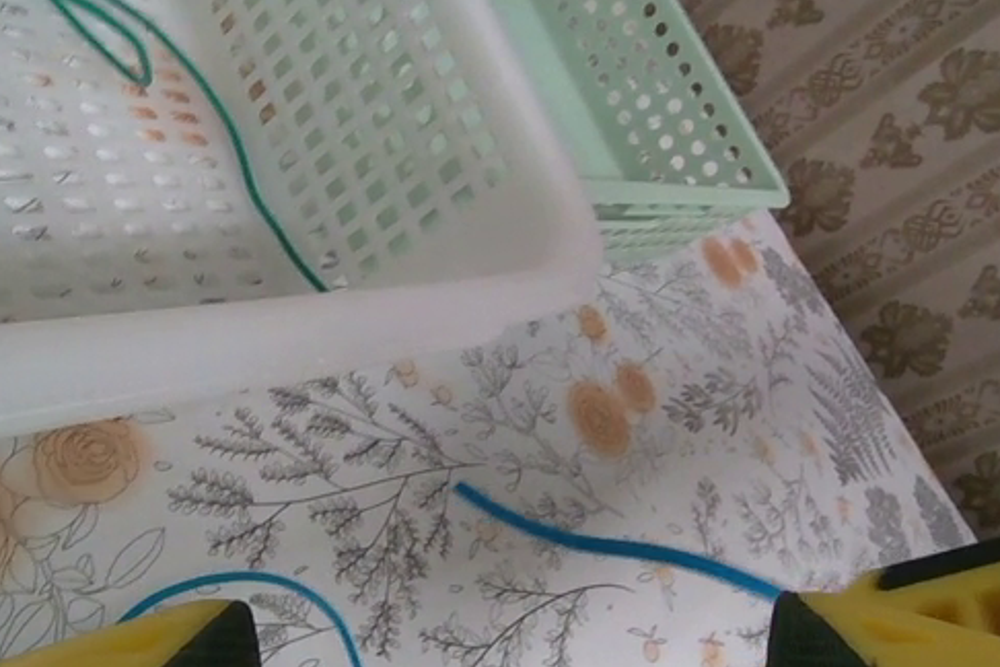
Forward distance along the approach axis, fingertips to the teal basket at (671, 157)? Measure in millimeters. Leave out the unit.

405

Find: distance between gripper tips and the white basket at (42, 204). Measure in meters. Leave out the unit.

0.212

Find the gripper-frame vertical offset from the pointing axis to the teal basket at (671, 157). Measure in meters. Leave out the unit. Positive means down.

0.039

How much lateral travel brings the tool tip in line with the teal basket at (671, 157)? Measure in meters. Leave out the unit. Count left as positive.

-0.099

